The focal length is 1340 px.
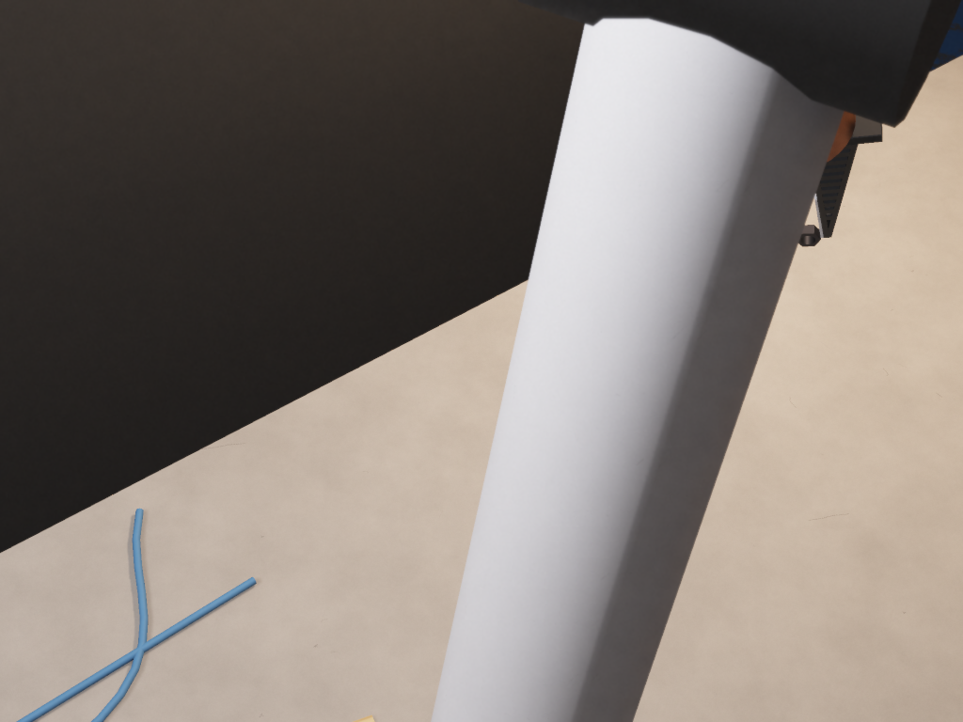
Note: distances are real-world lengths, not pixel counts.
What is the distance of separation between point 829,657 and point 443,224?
28.01 inches

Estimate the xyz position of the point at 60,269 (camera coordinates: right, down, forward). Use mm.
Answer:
(-358, -78, 1138)

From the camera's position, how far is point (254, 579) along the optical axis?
0.90 meters

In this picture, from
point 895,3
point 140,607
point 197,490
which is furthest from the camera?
point 197,490

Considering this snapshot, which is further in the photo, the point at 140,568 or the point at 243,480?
the point at 243,480

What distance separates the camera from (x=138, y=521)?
3.046 feet

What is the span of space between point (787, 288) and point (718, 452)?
0.73 metres

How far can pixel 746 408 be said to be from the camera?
1049 millimetres

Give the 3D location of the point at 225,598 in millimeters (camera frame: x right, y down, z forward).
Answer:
(-171, 158, 889)

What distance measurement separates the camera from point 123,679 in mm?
848

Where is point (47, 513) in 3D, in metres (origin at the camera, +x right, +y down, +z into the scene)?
(-0.426, 0.150, 1.313)

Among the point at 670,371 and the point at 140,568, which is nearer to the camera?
the point at 670,371

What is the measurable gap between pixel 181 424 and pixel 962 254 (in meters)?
0.77

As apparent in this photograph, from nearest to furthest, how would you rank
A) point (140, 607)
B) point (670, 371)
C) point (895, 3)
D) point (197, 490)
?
point (895, 3)
point (670, 371)
point (140, 607)
point (197, 490)

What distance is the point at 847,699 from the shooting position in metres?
0.87

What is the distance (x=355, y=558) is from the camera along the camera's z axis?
925mm

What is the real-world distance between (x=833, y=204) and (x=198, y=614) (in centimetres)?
47.9

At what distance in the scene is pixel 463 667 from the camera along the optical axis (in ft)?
1.70

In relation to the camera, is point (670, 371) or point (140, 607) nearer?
point (670, 371)

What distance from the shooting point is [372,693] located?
0.85 metres

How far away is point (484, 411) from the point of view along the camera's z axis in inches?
40.50

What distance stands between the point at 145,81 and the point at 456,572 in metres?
0.48

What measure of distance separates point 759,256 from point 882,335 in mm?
766
